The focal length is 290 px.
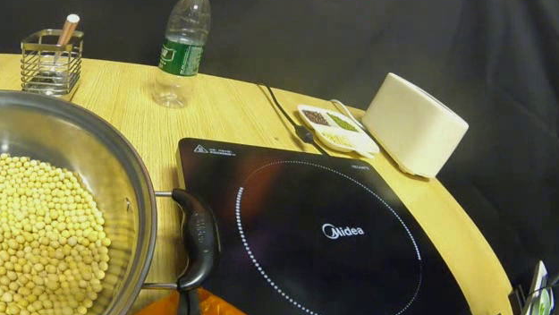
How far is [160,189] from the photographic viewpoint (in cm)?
26.7

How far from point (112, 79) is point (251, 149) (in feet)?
1.11

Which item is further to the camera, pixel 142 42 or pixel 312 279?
pixel 142 42

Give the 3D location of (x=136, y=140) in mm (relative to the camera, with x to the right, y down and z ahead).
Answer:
(-174, -24, 317)

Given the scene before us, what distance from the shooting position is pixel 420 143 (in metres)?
0.52

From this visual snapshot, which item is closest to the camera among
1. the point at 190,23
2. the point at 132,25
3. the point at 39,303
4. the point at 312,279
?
the point at 39,303

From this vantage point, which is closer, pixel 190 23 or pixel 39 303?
pixel 39 303

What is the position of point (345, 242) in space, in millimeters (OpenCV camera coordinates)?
(61, 80, 233)

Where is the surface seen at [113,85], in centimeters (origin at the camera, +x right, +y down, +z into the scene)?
(-28.0, -14.7, 41.9)

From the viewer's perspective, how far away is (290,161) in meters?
0.31

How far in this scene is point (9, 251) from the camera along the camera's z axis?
11.8cm

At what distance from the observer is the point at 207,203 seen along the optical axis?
0.622 ft

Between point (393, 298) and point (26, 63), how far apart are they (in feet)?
1.68

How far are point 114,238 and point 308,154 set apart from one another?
0.23m

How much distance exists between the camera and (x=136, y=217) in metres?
0.16

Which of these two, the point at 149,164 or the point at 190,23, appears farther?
the point at 190,23

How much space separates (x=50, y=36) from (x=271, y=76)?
0.56m

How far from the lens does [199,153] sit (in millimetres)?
254

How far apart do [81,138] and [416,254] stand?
0.34 meters

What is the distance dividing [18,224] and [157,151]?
194mm

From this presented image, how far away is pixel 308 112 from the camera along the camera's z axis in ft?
1.95

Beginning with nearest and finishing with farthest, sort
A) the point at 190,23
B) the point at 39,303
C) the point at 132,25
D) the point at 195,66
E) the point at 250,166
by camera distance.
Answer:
1. the point at 39,303
2. the point at 250,166
3. the point at 190,23
4. the point at 195,66
5. the point at 132,25

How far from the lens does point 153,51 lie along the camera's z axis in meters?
0.59
